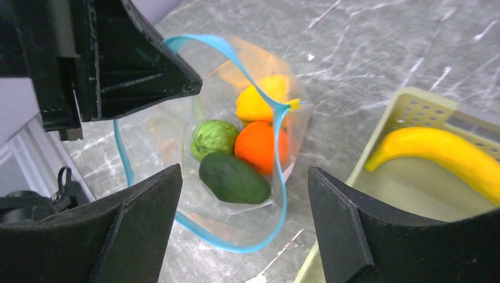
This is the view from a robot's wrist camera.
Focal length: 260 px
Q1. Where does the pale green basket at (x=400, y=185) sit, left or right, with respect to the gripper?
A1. The pale green basket at (x=400, y=185)? right.

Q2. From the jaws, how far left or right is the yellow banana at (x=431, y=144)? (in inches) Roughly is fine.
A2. Around 8 in to the right.

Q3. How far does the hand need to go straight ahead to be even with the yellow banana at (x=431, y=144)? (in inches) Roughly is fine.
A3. 4 in forward.

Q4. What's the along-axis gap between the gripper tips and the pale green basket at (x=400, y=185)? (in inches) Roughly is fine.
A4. Around 4 in forward.

